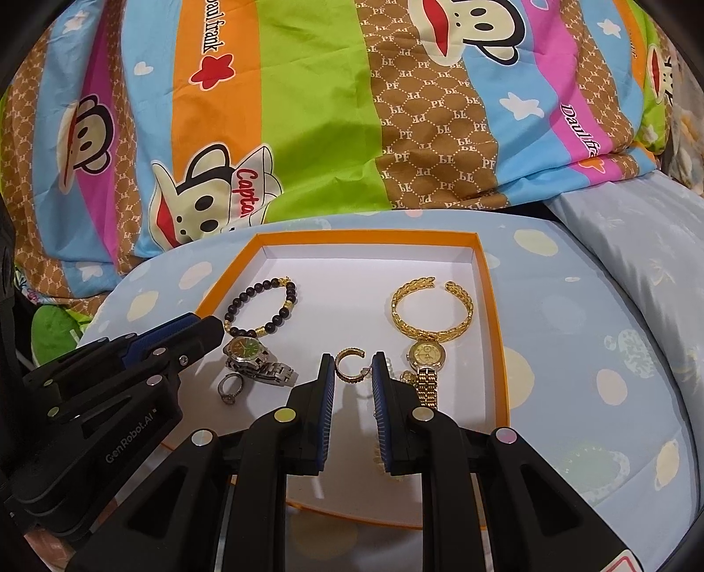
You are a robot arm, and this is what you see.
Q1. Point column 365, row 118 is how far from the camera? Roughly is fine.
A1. 28 cm

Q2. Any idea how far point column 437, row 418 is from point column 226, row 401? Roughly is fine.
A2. 14 cm

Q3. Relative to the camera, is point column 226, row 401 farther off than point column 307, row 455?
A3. Yes

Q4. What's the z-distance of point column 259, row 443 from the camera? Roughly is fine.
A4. 6 cm

